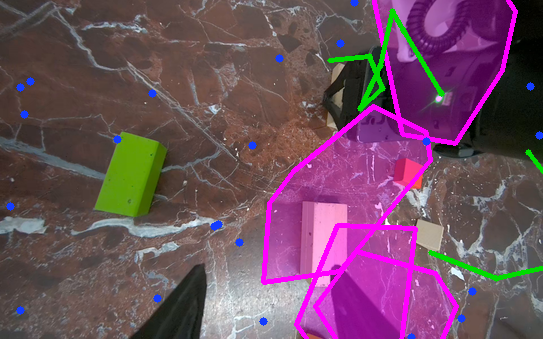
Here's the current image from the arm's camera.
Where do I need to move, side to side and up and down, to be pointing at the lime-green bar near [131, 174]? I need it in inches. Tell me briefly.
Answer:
4.5 inches left and 0.5 inches up, then it's aligned.
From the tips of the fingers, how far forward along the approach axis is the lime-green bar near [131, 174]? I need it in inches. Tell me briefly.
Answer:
About 3.1 inches, forward only.
